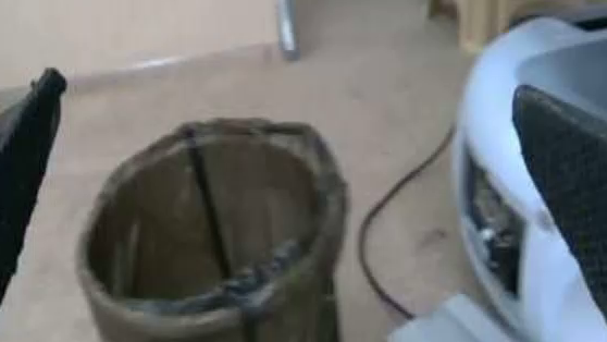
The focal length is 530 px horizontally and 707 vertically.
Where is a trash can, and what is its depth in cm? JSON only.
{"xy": [210, 245], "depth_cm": 61.8}
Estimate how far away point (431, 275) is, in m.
0.753
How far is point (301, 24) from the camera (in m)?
1.668
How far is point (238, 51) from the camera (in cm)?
155.6
